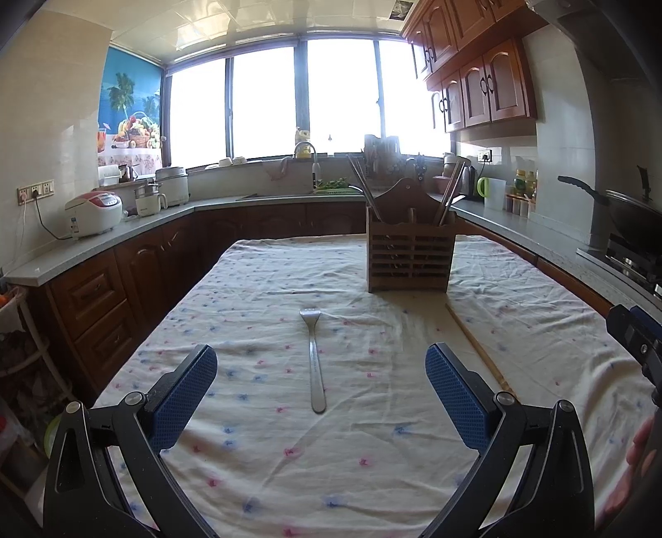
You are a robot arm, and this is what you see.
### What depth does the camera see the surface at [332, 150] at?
1.92 meters

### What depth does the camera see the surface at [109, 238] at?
0.78 meters

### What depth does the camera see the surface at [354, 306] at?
0.37 meters

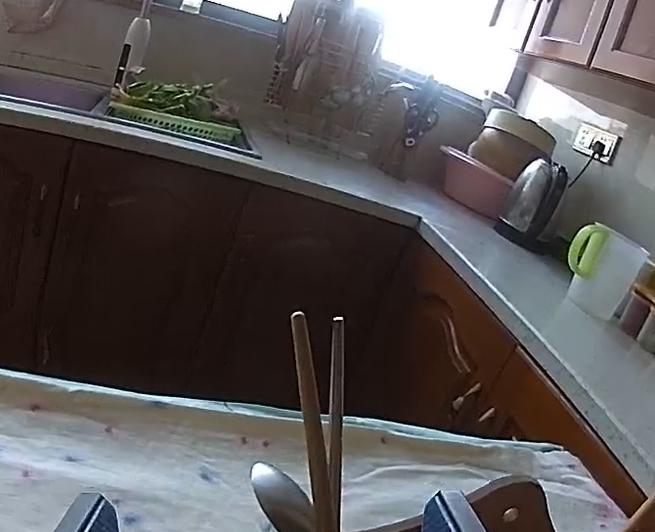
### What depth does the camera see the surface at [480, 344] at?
0.96 meters

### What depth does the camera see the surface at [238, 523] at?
0.37 meters

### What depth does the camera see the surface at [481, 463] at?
0.55 meters

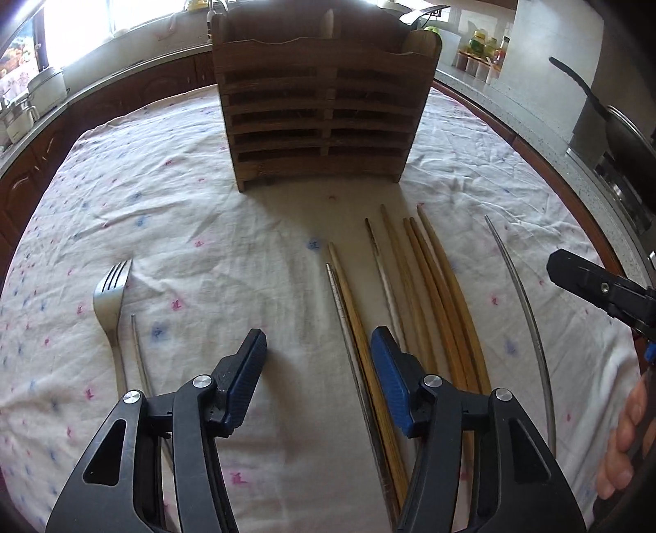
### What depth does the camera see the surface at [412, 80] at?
0.13 meters

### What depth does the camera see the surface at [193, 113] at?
0.28 meters

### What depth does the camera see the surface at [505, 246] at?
0.17 meters

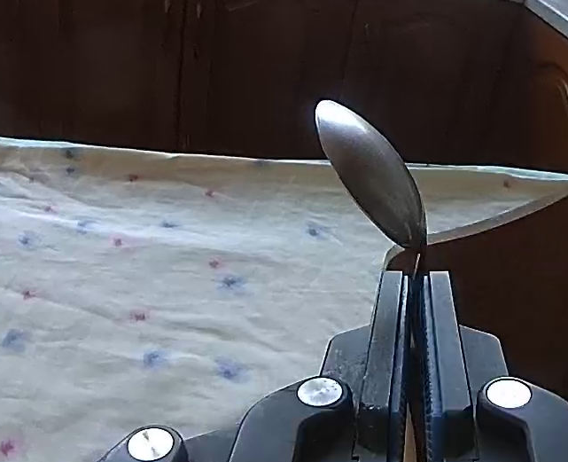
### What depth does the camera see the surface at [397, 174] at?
0.12 meters

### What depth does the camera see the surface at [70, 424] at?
0.23 meters

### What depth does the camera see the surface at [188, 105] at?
1.18 meters

